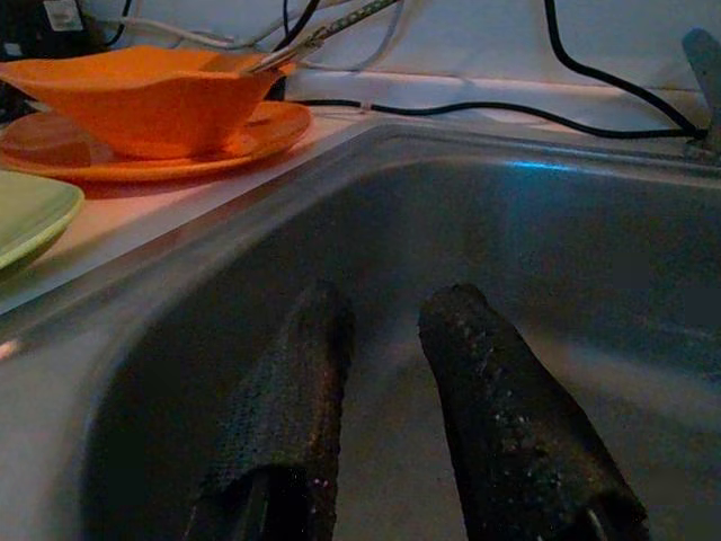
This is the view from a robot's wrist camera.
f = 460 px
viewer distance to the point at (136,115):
25.4 centimeters
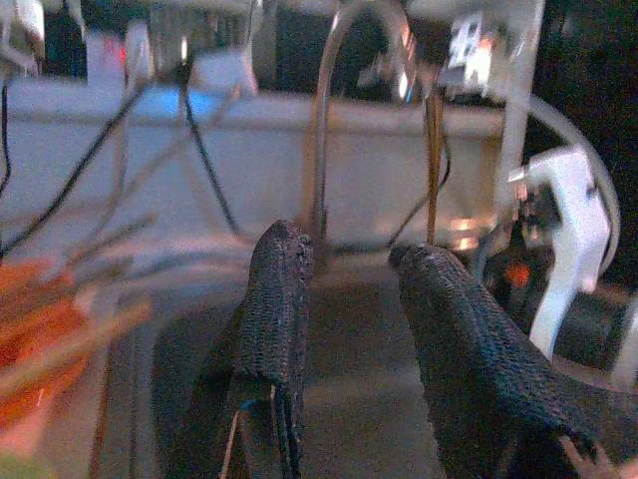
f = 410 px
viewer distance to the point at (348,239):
62.5 centimeters
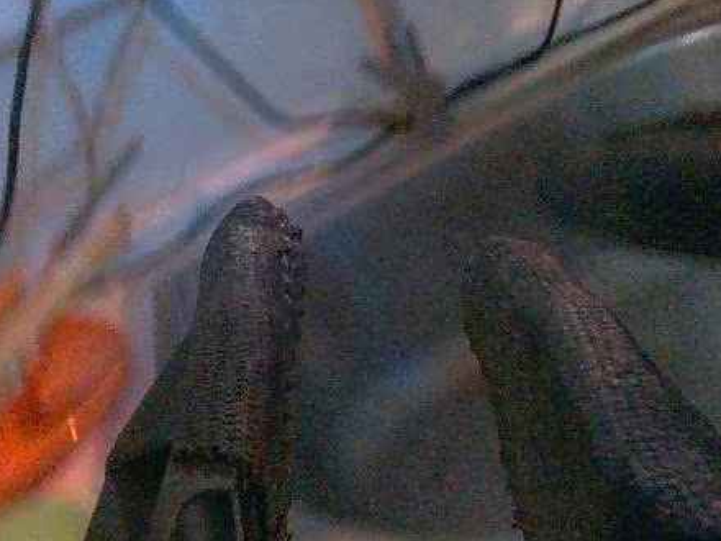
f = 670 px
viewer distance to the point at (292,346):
8.1 centimeters
